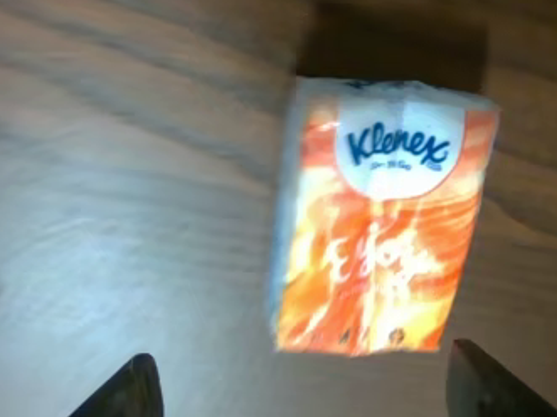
camera to the surface at column 450, row 108 distance pls
Report lengths in meters.
0.134
camera to the surface at column 22, row 290 distance pls
Report lengths in meters.
0.171
camera to the surface at column 337, row 385 distance pls
Report lengths in meters.
0.197
camera to the surface at column 273, row 364 distance pls
Report lengths in meters.
0.191
